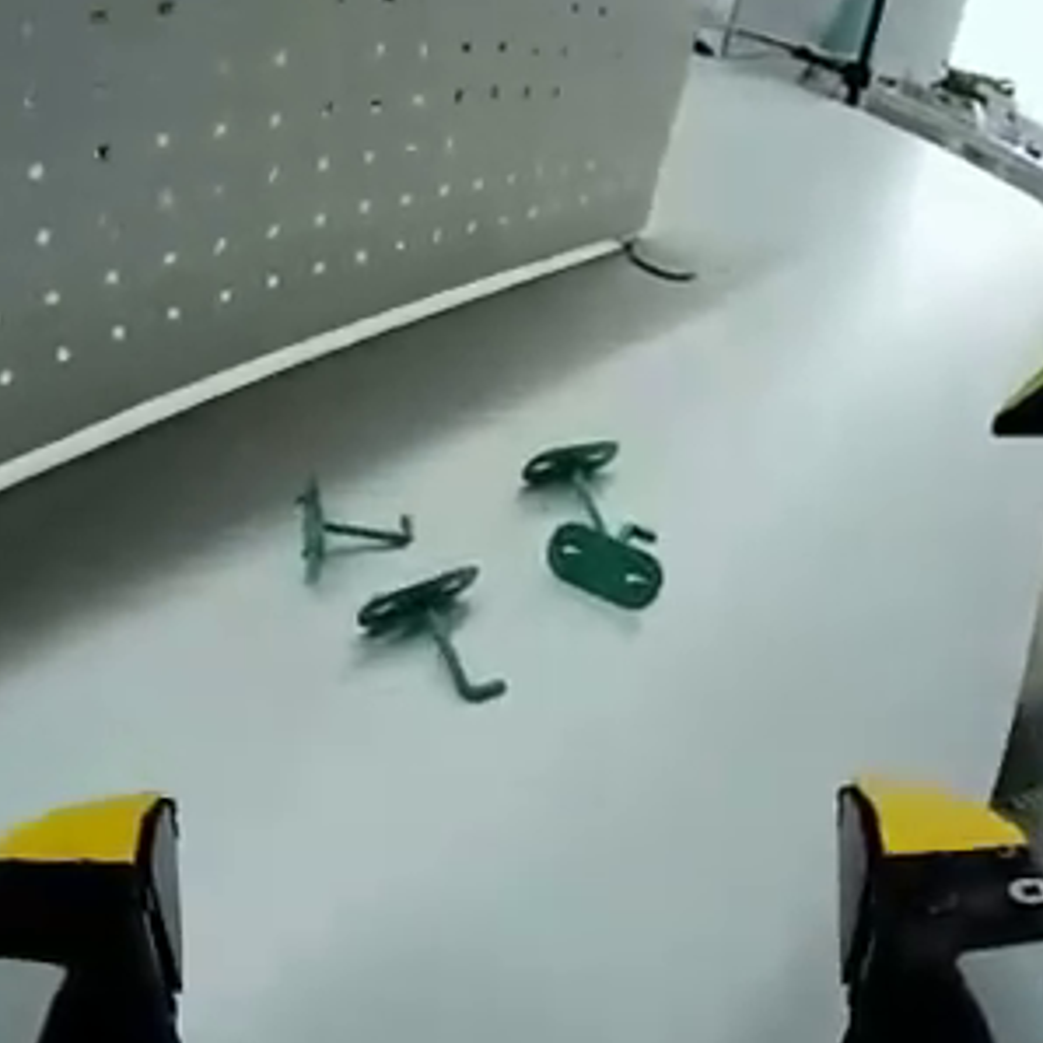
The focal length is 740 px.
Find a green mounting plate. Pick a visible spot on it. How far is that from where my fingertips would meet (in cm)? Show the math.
Where the fingertips would meet: pixel (489, 739), depth ≈ 12.4 cm
Green mounting plate: pixel (593, 561), depth ≈ 27.2 cm
Forward = object depth - fingertip depth = 27.2 - 12.4 = 14.8 cm
Right of the fingertips ≈ 3.6 cm
Down from the fingertips ≈ -1.0 cm
Distance = √(forward² + right² + down²) = √(14.8² + 3.6² + (-1.0)²) = 15.3 cm
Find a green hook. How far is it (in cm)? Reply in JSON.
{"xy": [421, 607], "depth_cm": 24.9}
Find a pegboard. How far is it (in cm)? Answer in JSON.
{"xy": [12, 12], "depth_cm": 16.6}
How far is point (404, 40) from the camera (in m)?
0.29
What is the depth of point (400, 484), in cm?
30.6
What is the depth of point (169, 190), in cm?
25.5
